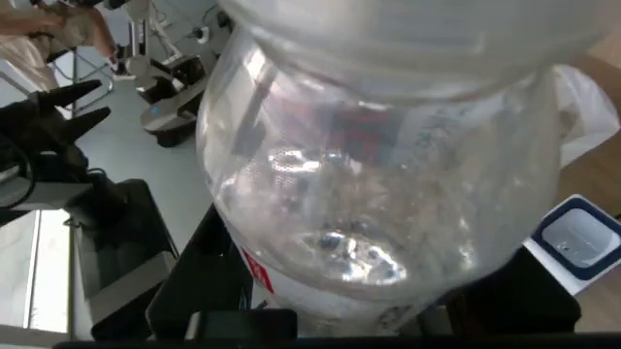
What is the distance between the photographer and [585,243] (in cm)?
46.3

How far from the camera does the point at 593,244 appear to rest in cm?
45.7

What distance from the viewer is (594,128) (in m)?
0.535
